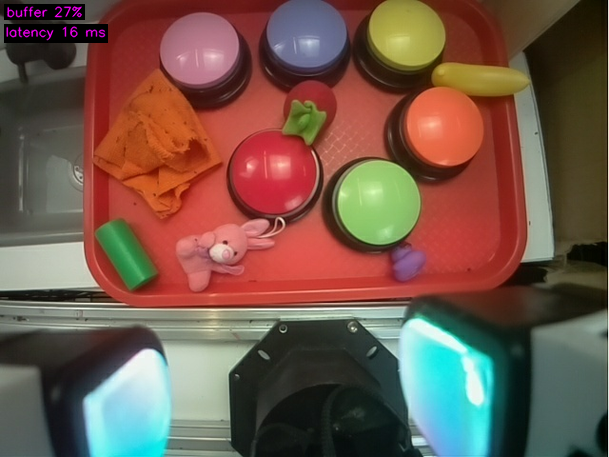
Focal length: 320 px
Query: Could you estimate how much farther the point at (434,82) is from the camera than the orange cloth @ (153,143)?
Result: 4 centimetres
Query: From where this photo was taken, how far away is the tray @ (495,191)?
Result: 30 centimetres
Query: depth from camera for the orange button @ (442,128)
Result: 26 centimetres
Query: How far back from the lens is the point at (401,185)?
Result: 27 centimetres
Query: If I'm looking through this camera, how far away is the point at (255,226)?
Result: 27 centimetres
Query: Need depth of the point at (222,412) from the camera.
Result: 28 centimetres
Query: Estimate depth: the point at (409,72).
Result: 28 centimetres
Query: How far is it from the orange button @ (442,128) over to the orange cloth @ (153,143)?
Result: 24 centimetres
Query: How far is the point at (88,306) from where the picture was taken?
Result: 28 centimetres
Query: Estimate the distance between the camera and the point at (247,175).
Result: 26 centimetres
